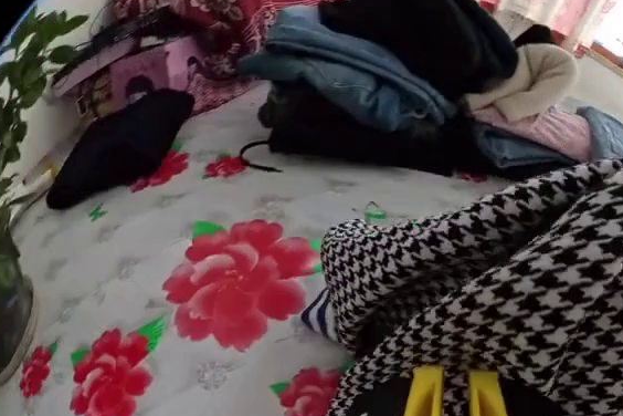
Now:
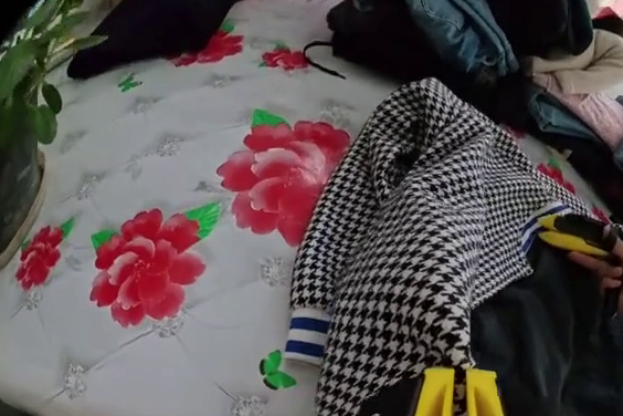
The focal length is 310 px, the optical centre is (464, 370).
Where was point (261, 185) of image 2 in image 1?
[199, 293]
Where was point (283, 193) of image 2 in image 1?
[217, 297]
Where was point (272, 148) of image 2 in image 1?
[209, 256]
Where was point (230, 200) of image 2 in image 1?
[173, 313]
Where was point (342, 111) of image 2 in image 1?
[277, 204]
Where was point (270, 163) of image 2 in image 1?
[206, 270]
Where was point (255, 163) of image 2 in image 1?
[194, 273]
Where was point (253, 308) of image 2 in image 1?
[190, 413]
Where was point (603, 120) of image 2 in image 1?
[563, 136]
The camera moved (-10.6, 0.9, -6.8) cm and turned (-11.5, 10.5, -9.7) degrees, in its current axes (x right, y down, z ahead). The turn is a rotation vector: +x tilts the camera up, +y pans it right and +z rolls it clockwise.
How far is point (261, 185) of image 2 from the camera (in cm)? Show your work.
Match in image 1: (199, 293)
Lens distortion: too large to triangulate
Depth by eye: about 25.5 cm
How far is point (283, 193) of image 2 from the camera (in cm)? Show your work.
Match in image 1: (217, 297)
Lens distortion: too large to triangulate
Depth by eye: about 26.9 cm
